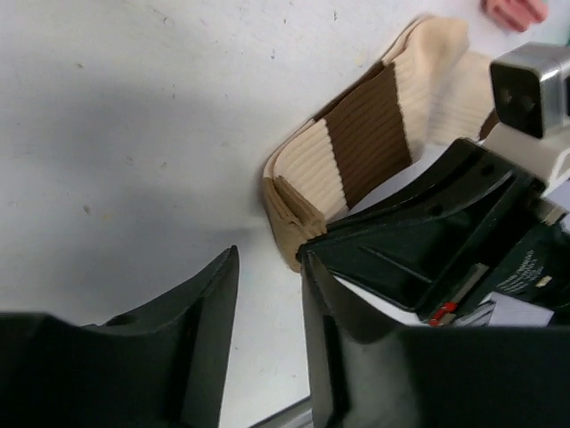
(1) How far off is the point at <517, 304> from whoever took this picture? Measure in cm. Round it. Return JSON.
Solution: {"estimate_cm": 64}
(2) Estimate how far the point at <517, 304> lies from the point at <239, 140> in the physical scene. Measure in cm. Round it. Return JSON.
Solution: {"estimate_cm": 69}
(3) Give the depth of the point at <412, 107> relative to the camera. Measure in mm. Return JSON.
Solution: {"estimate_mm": 249}
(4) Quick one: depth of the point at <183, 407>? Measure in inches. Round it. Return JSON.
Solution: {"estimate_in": 3}
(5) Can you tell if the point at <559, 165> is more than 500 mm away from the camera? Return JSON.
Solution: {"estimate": false}
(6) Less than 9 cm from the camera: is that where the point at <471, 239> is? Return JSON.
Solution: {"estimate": false}
